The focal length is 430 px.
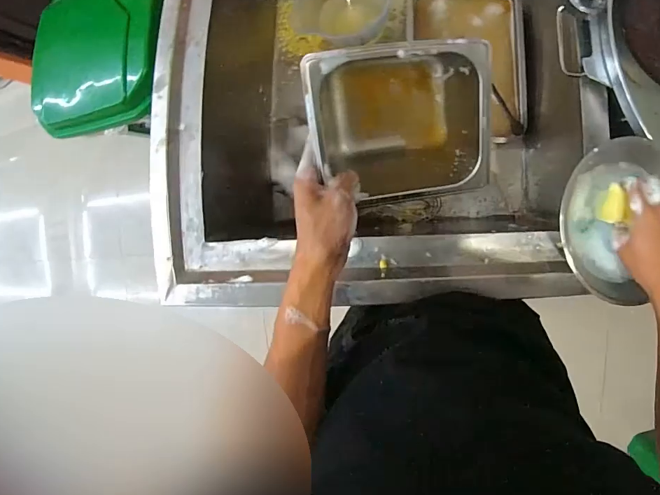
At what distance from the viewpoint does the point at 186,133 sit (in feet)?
1.812

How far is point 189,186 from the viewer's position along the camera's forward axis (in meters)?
0.560

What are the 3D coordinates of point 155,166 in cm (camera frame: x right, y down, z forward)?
(-24.7, -10.8, 55.5)

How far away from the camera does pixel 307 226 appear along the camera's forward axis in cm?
40.0

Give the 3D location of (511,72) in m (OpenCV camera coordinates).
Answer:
(0.310, -0.319, 0.674)

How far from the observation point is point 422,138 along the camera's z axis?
0.481 m

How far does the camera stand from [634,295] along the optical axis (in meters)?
0.403

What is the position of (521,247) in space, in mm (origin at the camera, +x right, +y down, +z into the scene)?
(235, 0, 493)

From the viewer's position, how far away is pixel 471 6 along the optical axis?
26.81 inches

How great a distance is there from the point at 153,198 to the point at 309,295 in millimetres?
304

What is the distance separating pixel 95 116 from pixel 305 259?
2.007ft

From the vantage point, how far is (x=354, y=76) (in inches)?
19.02

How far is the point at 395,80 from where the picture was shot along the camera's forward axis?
0.463 m

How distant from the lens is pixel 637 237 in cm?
36.2
